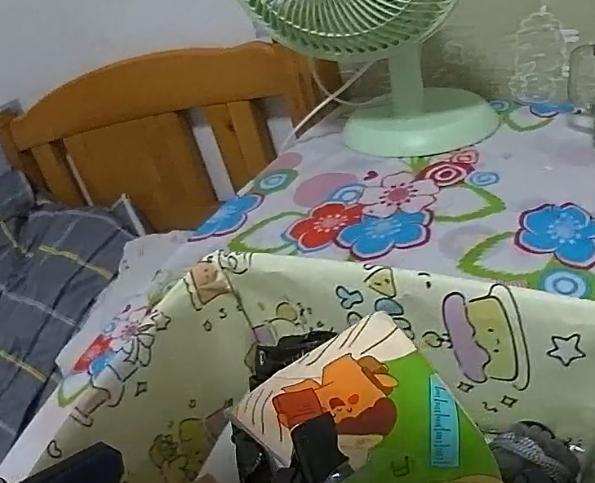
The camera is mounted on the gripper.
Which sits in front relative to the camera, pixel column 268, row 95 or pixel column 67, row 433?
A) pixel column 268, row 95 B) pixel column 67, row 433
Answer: B
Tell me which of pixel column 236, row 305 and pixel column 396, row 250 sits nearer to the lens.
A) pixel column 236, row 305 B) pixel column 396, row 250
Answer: A
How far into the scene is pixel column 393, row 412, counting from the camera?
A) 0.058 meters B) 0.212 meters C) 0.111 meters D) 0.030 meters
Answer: C
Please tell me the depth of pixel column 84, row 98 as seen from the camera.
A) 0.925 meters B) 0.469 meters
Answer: A
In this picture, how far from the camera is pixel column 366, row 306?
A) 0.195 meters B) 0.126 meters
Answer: A
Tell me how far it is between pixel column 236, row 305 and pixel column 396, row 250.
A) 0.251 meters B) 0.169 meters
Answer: B
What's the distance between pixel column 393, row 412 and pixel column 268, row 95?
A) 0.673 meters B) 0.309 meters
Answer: A
